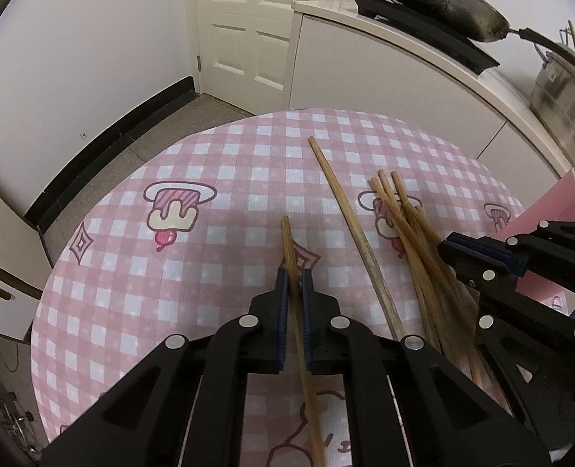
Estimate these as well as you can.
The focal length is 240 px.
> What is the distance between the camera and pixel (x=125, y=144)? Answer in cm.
105.8
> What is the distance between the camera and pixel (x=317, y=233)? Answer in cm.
14.7
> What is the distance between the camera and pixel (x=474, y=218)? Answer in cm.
16.9
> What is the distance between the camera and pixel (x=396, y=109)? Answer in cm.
32.9
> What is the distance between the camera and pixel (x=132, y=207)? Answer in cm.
14.1
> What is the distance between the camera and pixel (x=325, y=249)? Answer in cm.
14.3
